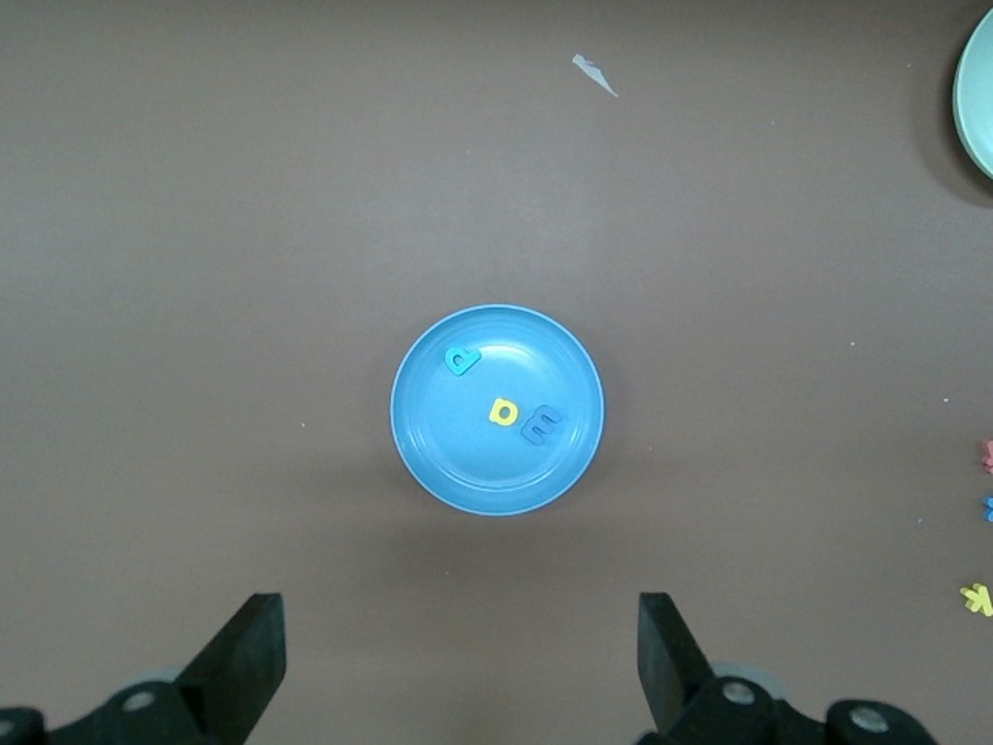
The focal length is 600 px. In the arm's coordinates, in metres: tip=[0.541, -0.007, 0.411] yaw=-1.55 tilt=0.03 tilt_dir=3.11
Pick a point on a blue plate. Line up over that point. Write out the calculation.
Blue plate: at (466, 460)
Spot straight below the gripper: (491, 394)
Error right in the picture ≈ -0.025 m
Error up in the picture ≈ -0.062 m
Picture right, in the arm's axes = (cos(yaw), sin(yaw)) = (cos(-1.55), sin(-1.55)) = (0.021, -1.000)
Picture up, in the arm's axes = (-sin(yaw), cos(yaw)) = (1.000, 0.021)
Move = error right × picture right + error up × picture up = -0.025 × (0.021, -1.000) + (-0.062) × (1.000, 0.021) = (-0.063, 0.024) m
Goal = tip + move = (0.541, -0.007) + (-0.063, 0.024) = (0.478, 0.017) m
Length of the move = √((-0.063)² + 0.024²) = 0.067 m
Lined up before the move (within 0.02 m)? 0.067 ≥ 0.02, so no
